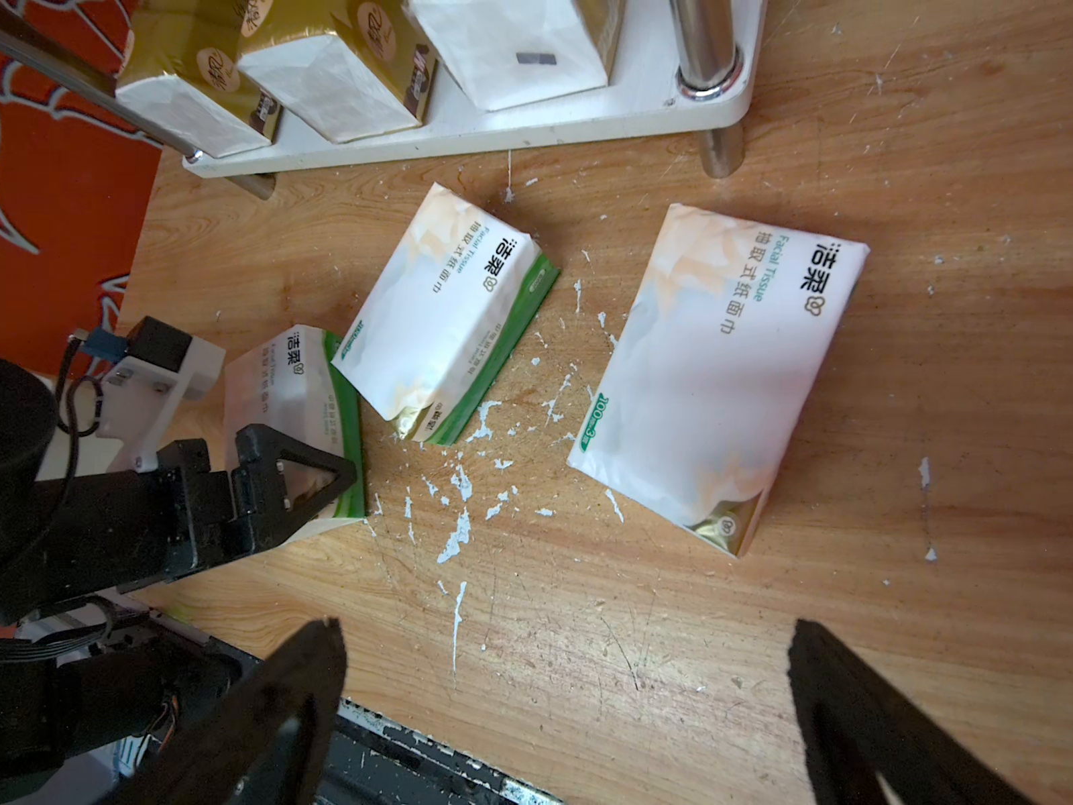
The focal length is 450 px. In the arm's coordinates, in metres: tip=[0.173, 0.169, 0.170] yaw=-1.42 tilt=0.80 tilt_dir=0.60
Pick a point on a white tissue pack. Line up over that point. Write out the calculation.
White tissue pack: pixel (744, 289)
Going straight down, the gripper lands at: (698, 569)
Offset right in the picture ≈ 0.035 m
Offset up in the picture ≈ 0.116 m
Picture right, in the arm's axes = (cos(yaw), sin(yaw)) = (cos(-1.42), sin(-1.42)) = (0.150, -0.989)
Picture up, in the arm's axes = (-sin(yaw), cos(yaw)) = (0.989, 0.150)
Move = offset right · picture right + offset up · picture up = 0.035 · (0.150, -0.989) + 0.116 · (0.989, 0.150) = (0.120, -0.017) m
New position = tip + move = (0.173, 0.169) + (0.120, -0.017) = (0.293, 0.152) m
Distance to move = √(0.120² + (-0.017)²) = 0.121 m
Lined up before moving (within 0.02 m)? 0.121 ≥ 0.02, so no
